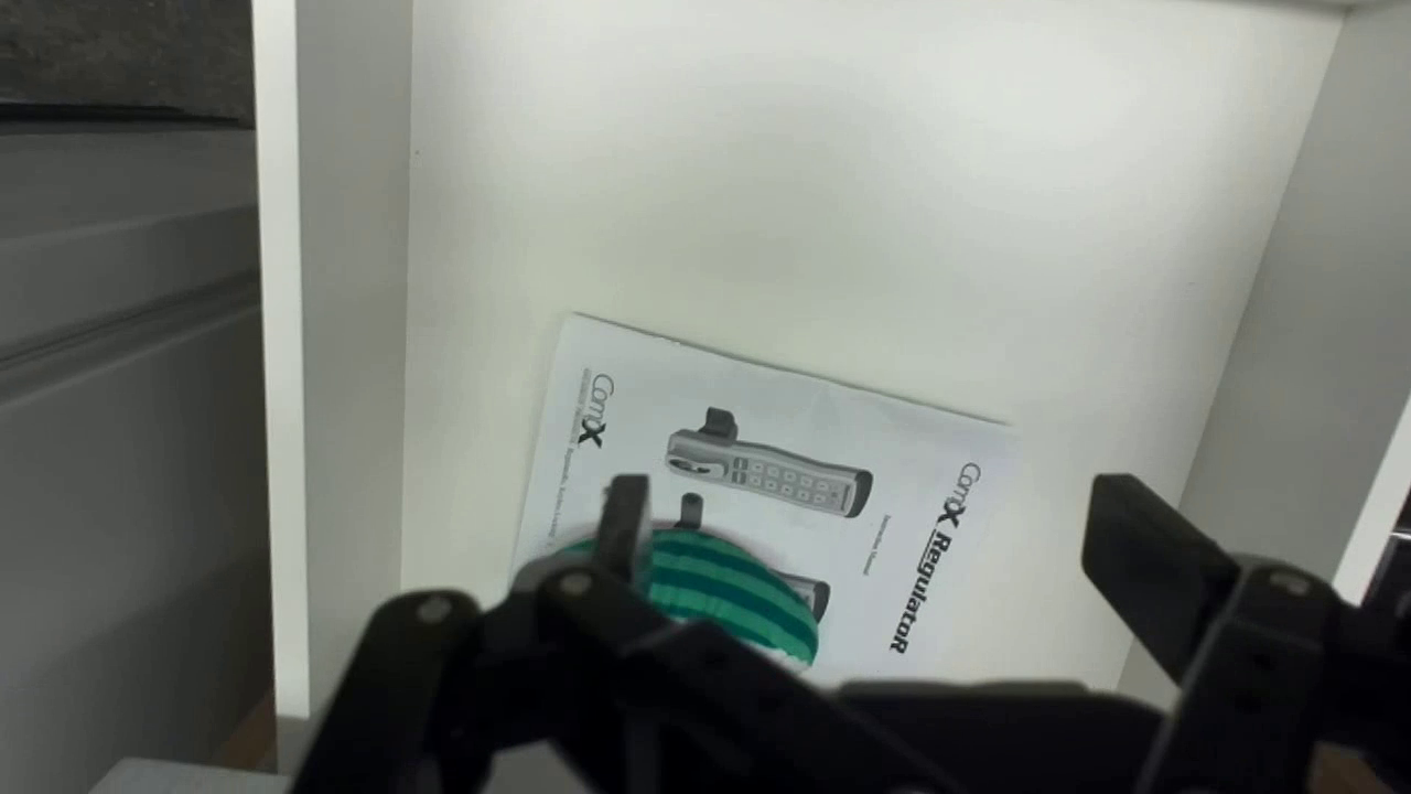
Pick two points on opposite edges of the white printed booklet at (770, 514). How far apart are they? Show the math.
Real span ~ 21.6 cm
Edges: (534, 453), (970, 567)
Span in the image = sqrt((970 - 534)**2 + (567 - 453)**2) = 451 px
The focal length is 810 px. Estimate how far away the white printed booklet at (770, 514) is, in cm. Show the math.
Distance from the camera = focal length * real span / span in the image = 810 * 21.6 / 451 = 38.8 cm
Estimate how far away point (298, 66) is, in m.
0.253
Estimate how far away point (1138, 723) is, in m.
0.090
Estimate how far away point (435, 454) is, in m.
0.386
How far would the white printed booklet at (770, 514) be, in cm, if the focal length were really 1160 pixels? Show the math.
Distance from the camera = focal length * real span / span in the image = 1160 * 21.6 / 451 = 55.6 cm
